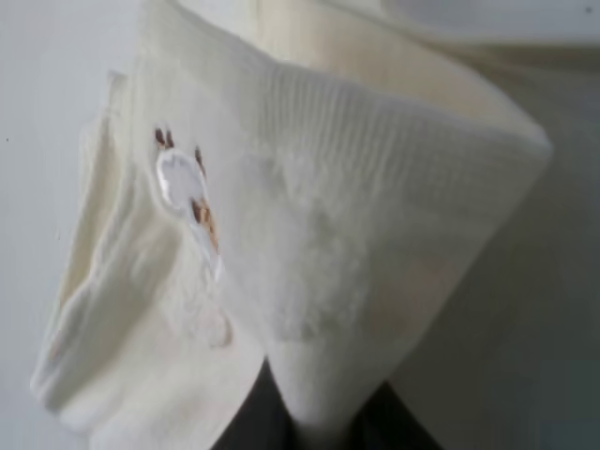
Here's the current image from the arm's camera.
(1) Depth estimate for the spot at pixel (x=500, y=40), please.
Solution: I'd estimate 4 in.
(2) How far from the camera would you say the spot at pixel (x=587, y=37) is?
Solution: I'd say 4 in.
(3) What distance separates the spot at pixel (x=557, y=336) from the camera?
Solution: The spot at pixel (x=557, y=336) sits about 4 in away.
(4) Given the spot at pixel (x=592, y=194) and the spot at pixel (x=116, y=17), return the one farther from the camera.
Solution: The spot at pixel (x=116, y=17), by depth.
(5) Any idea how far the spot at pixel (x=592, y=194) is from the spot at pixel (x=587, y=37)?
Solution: 1 in
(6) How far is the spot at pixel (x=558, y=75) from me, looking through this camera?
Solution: Approximately 4 in.
